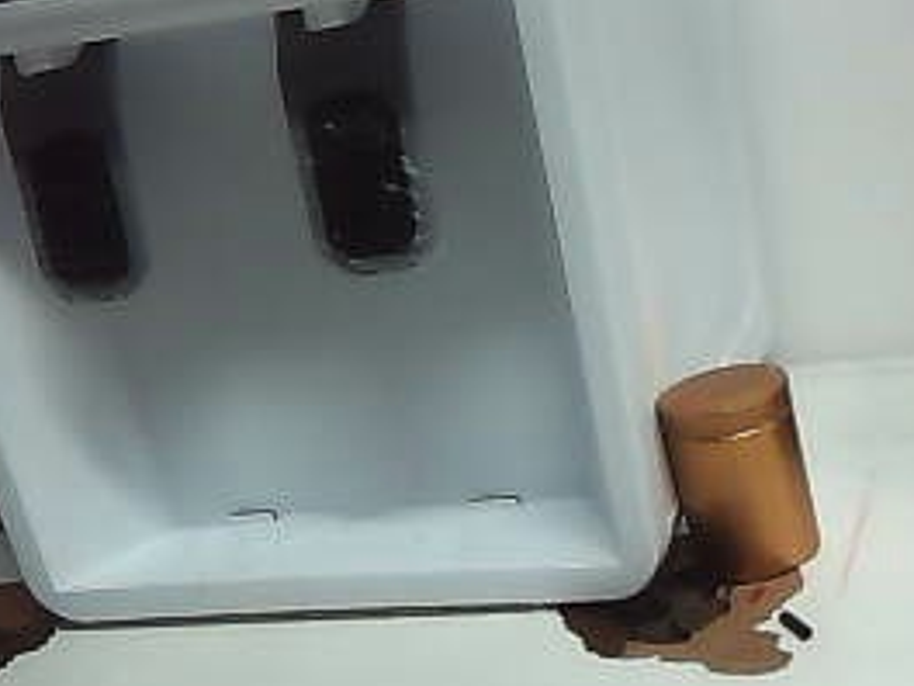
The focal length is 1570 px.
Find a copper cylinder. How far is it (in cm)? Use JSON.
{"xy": [721, 417], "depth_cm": 54.0}
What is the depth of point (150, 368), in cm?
59.8
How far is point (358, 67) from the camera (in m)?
0.492
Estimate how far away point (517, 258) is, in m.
0.527
